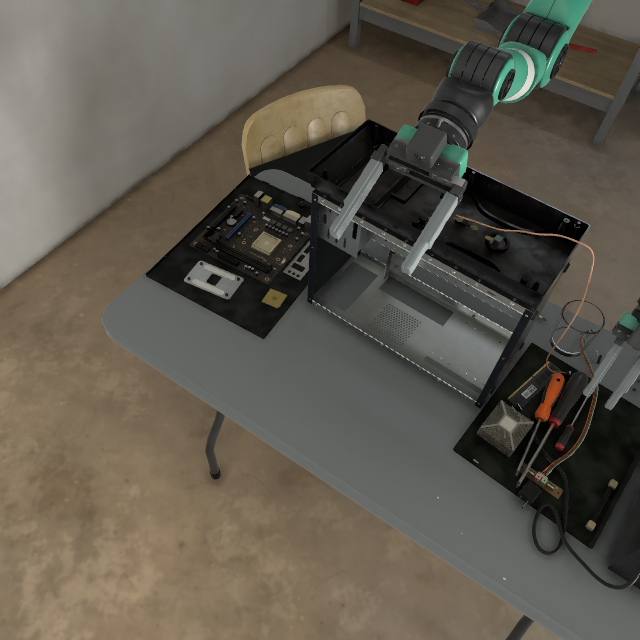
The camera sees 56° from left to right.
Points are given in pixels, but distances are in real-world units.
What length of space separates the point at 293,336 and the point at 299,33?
2309 millimetres

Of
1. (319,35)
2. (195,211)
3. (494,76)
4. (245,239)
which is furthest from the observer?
(319,35)

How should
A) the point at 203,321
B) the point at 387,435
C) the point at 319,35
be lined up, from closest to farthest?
1. the point at 387,435
2. the point at 203,321
3. the point at 319,35

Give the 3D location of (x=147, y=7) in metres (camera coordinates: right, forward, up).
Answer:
(-0.607, 2.102, 1.099)

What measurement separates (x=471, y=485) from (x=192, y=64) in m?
2.085

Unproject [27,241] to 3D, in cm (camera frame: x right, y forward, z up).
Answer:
(-105.4, 215.3, 28.3)

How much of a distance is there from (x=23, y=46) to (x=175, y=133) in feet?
2.676

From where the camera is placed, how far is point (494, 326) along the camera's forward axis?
1207mm

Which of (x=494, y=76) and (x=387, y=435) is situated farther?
(x=387, y=435)

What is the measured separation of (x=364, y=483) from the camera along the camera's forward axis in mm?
1022

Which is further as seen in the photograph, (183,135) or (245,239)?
(183,135)

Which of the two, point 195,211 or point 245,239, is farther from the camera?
point 195,211

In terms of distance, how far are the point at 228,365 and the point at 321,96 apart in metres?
0.843

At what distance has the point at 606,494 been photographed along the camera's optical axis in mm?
1021

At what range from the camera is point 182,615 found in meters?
1.558

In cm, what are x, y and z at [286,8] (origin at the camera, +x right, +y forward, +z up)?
(-15.6, 279.0, 145.5)

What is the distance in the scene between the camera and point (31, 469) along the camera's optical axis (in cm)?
176.9

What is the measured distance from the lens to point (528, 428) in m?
1.051

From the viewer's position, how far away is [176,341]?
1176 millimetres

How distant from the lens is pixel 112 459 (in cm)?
179.8

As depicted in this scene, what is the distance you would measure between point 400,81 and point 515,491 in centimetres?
252.5

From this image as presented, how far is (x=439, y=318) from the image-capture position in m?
1.238

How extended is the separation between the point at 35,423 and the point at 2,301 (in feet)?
1.744
